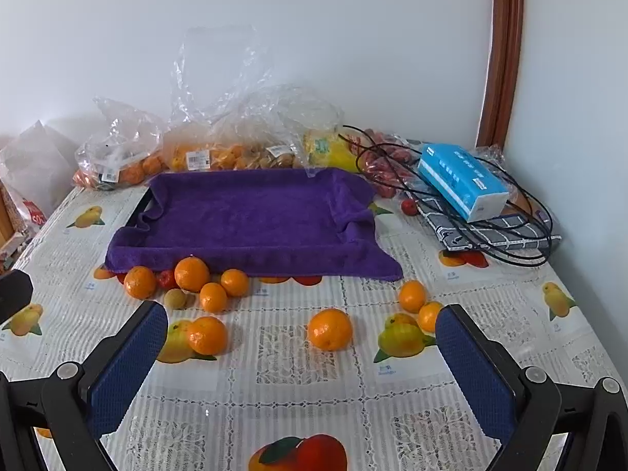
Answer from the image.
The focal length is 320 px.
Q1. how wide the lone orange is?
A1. Approx. 4.6 centimetres.

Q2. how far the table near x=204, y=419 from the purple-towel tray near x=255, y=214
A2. Approx. 31.7 centimetres.

